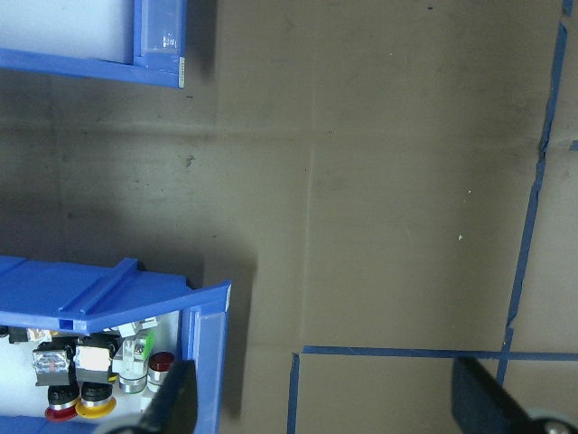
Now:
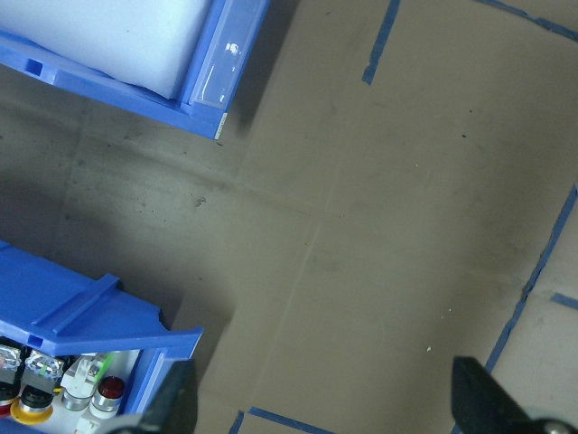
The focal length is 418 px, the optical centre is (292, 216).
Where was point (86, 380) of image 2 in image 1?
[134, 359]
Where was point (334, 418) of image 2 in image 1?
[387, 334]
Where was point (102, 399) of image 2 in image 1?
[156, 374]
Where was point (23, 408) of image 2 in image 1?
[87, 404]
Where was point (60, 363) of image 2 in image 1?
[107, 352]
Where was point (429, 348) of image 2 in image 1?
[460, 236]
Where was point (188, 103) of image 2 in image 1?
[140, 55]
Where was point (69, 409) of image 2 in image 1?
[129, 392]
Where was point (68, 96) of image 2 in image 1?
[31, 96]
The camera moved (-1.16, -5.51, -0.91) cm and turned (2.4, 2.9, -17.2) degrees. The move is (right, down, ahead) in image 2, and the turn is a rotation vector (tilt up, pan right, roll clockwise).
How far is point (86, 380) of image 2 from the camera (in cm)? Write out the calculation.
Same point in image 1: (134, 359)
Lens distortion: small
With the camera's turn undone = (134, 359) rotated by (-2.4, -2.9, 17.2) degrees = (68, 324)
Shift in y = 324 - 380 = -56 px
Pixels from centre = 324 - 216 = 108 px
Depth = (focal length · move down - pixels from centre · move ahead) / shift = (418 · (-5.51) - 108 · (-0.91)) / (-56) = (-2303.18 - (-98.28)) / (-56) = -2204.9 / (-56) = 39.4 cm
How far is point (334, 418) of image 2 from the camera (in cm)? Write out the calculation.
Same point in image 1: (387, 334)
Lens distortion: small
With the camera's turn undone = (387, 334) rotated by (-2.4, -2.9, 17.2) degrees = (325, 372)
Shift in y = 372 - 418 = -46 px
Pixels from centre = 372 - 216 = 156 px
Depth = (focal length · move down - pixels from centre · move ahead) / shift = (418 · (-5.51) - 156 · (-0.91)) / (-46) = (-2303.18 - (-141.96)) / (-46) = -2161.22 / (-46) = 47.0 cm
